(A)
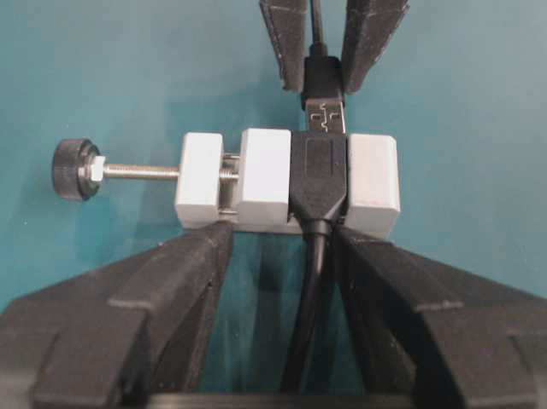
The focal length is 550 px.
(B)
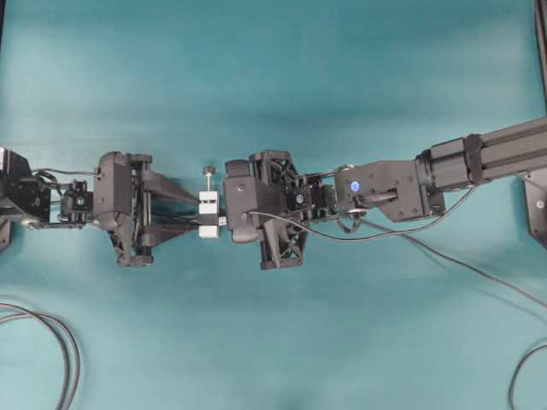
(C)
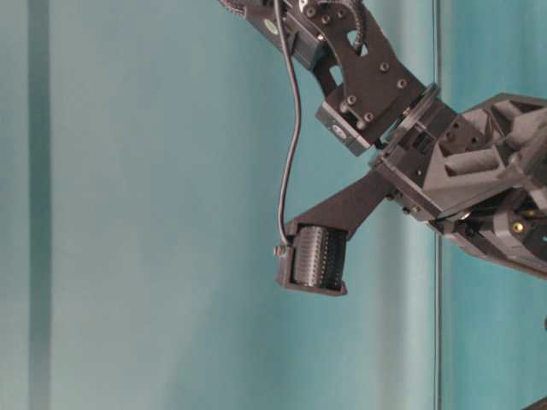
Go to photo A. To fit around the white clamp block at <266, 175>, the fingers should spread 14 mm.
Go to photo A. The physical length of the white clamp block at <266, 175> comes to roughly 27 mm.
